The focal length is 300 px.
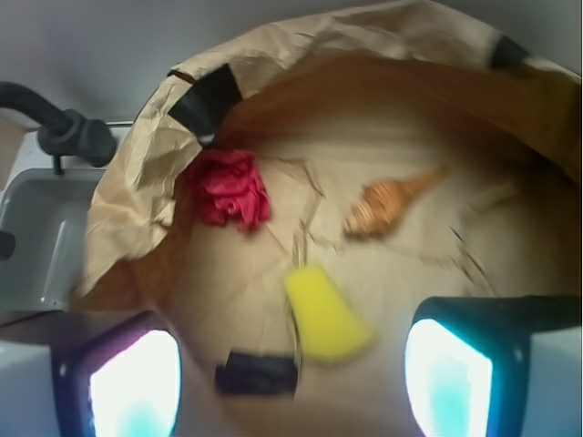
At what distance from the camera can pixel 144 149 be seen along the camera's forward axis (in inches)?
5.44

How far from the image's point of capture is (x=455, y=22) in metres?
0.11

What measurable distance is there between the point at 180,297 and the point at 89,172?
17.9cm

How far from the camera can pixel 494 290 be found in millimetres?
178

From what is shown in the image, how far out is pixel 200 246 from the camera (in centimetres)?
21.8

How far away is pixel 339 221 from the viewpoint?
0.21 meters

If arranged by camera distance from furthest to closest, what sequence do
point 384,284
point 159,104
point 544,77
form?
point 384,284
point 159,104
point 544,77

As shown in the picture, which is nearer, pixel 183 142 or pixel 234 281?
pixel 183 142

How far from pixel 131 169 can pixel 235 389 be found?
14.8cm

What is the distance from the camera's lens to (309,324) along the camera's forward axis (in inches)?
6.54

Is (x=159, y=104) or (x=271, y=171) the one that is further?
(x=271, y=171)

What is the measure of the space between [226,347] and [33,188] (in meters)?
0.29

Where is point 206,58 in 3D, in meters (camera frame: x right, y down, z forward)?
(-0.031, -0.073, 0.131)

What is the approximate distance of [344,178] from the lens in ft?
0.70

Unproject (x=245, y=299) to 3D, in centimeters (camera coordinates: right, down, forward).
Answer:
(-2.1, 5.2, 20.4)

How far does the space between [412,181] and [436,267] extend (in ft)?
0.19

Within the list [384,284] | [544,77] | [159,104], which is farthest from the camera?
[384,284]

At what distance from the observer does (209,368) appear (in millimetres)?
197

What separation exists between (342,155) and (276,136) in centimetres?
5.0

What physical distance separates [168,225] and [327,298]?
0.09 meters

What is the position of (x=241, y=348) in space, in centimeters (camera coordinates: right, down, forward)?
(-2.3, 8.3, 19.7)

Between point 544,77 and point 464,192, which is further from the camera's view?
point 464,192

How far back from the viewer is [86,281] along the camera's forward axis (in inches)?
4.70
